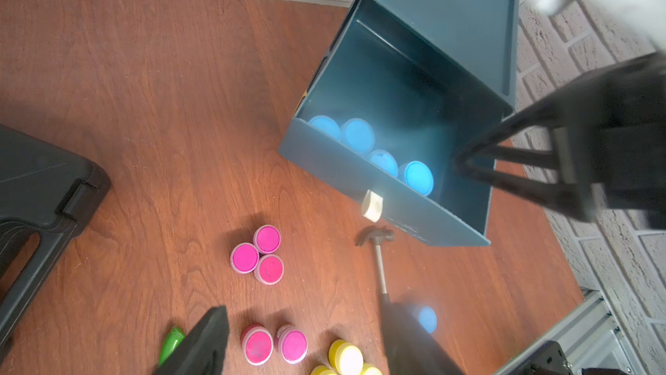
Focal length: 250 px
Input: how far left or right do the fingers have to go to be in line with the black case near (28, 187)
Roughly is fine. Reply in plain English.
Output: The lateral move that lines the hand up with the black case is 255 millimetres left.
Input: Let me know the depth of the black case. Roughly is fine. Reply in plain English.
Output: The range from the camera to the black case is 228 millimetres.
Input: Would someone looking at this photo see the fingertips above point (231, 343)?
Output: Yes.
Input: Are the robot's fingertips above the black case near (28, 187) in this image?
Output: No.
